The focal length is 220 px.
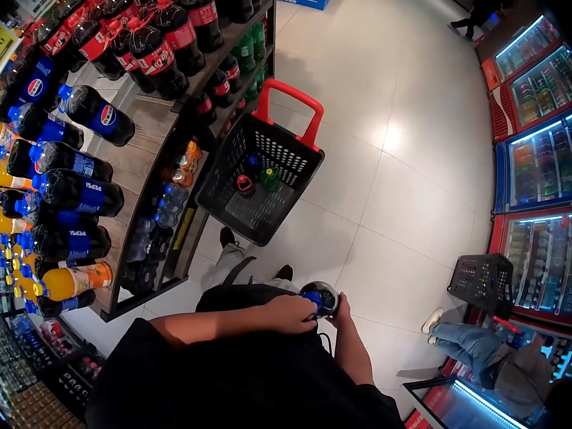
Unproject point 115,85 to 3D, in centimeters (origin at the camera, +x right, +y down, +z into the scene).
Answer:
(-56.3, -43.9, 47.4)

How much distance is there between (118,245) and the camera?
521 millimetres

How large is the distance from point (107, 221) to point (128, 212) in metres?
0.098

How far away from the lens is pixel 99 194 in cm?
41.9

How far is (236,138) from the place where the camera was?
0.915 metres

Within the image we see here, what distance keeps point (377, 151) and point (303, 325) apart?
143.8 cm

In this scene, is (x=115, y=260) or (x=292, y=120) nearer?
(x=115, y=260)

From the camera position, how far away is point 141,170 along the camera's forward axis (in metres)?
0.554

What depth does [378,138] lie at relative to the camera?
148.4 centimetres

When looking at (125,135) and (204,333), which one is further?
(125,135)

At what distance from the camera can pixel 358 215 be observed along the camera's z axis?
1441mm

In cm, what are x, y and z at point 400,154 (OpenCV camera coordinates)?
(89.8, -46.6, 150.6)

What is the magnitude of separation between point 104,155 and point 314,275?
4.326 ft

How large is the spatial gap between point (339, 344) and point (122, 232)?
27.64 inches

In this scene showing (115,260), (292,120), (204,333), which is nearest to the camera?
(204,333)

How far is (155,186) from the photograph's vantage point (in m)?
0.759

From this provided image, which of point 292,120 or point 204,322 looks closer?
point 204,322

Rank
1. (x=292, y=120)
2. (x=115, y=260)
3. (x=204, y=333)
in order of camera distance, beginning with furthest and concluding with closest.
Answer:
(x=292, y=120), (x=115, y=260), (x=204, y=333)

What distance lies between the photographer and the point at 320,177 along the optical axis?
1.423 metres

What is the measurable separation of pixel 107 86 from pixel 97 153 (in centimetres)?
24.2

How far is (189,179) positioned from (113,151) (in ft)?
1.224

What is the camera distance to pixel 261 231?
4.270 feet

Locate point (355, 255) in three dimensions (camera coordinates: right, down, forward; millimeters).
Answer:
(481, 282, 1449)
